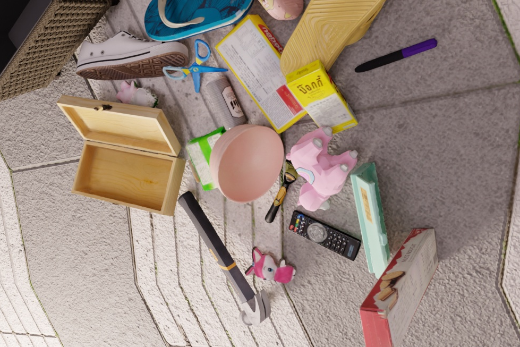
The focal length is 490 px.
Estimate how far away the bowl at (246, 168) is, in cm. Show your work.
Opposite edges: (246, 124), (246, 202)
Physical size across the view ≈ 14.6 cm
Size in the image = 202 - 124 = 78 px
Depth = focal length · physical size / size in the image = 490 · 14.6 / 78 = 91.7 cm
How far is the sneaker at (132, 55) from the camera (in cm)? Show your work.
Opposite edges: (77, 55), (188, 55)
Physical size across the view ≈ 22.2 cm
Size in the image = 188 - 77 = 111 px
Depth = focal length · physical size / size in the image = 490 · 22.2 / 111 = 98.0 cm
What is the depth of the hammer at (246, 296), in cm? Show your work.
Opposite edges: (189, 191), (260, 322)
Physical size across the view ≈ 31.3 cm
Size in the image = √((260 - 189)² + (322 - 191)²) = 149 px
Depth = focal length · physical size / size in the image = 490 · 31.3 / 149 = 102.9 cm
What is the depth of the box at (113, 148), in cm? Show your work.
Opposite edges: (61, 96), (173, 215)
Physical size across the view ≈ 34.5 cm
Size in the image = √((173 - 61)² + (215 - 96)²) = 163 px
Depth = focal length · physical size / size in the image = 490 · 34.5 / 163 = 103.7 cm
